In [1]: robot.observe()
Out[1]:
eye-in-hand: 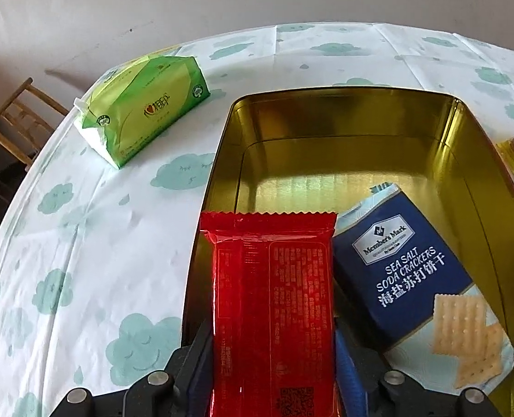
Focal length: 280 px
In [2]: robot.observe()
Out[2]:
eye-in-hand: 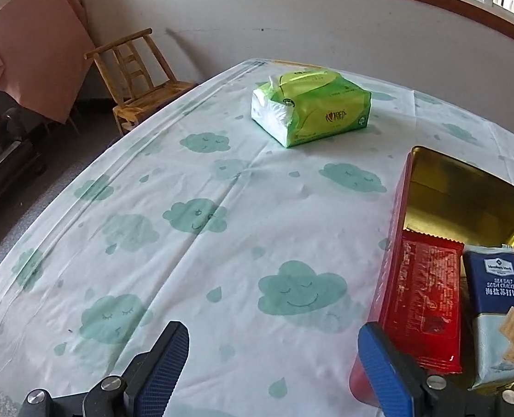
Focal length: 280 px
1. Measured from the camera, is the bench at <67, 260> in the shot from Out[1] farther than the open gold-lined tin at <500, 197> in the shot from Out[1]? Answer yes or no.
Yes.
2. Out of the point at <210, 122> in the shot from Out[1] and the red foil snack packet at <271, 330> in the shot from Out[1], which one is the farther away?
I'd go with the point at <210, 122> in the shot from Out[1].
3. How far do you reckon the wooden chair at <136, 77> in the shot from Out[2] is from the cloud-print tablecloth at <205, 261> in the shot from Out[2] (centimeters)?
The distance is about 149.1 centimetres.
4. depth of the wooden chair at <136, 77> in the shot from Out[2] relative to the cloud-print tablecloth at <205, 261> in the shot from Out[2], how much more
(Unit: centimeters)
The wooden chair at <136, 77> in the shot from Out[2] is 111.6 centimetres farther back.
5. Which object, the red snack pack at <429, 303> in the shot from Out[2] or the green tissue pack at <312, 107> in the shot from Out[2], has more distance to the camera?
That would be the green tissue pack.
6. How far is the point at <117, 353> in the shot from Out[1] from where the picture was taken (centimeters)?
15.4 centimetres, roughly.
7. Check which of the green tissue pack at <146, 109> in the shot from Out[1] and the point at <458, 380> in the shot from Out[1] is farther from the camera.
It's the green tissue pack at <146, 109> in the shot from Out[1].
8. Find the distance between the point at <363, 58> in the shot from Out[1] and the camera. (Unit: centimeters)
Looks like 31.1 centimetres.
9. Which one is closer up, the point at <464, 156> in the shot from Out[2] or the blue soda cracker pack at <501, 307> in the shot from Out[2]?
The blue soda cracker pack at <501, 307> in the shot from Out[2], I think.
